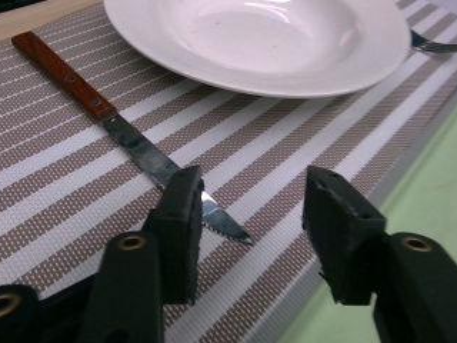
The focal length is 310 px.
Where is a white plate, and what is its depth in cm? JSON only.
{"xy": [274, 47], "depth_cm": 23.1}
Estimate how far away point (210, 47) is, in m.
0.222
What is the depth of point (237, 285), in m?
0.135
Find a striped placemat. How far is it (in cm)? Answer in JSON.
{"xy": [36, 189], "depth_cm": 15.1}
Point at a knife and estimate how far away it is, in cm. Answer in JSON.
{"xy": [150, 159], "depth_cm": 16.5}
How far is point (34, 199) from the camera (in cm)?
14.8
